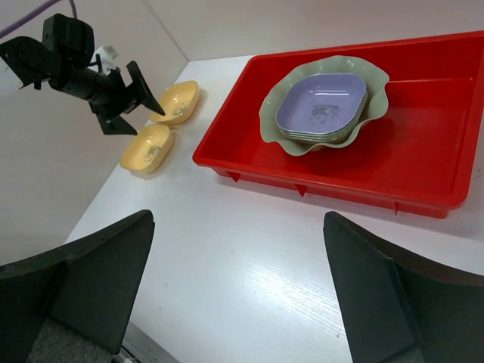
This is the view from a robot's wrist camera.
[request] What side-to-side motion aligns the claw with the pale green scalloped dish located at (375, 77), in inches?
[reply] Right 8.4 inches
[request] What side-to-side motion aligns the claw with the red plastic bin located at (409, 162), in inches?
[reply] Right 9.7 inches
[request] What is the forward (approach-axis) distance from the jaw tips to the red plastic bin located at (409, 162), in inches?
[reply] 9.0 inches
